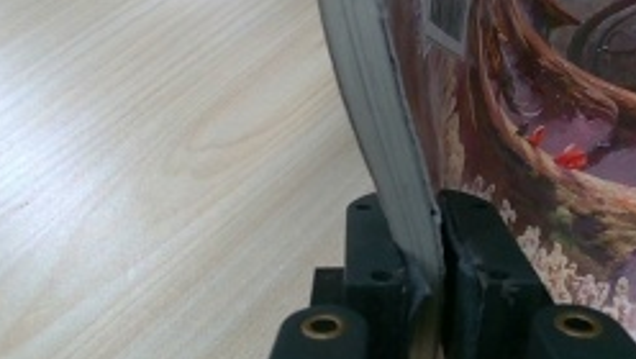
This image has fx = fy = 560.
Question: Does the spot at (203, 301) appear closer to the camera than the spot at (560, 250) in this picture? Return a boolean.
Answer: false

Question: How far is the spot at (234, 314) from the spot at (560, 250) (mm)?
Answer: around 93 millimeters

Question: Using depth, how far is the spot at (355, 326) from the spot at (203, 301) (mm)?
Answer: around 111 millimeters

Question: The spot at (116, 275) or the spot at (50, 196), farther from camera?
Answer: the spot at (50, 196)

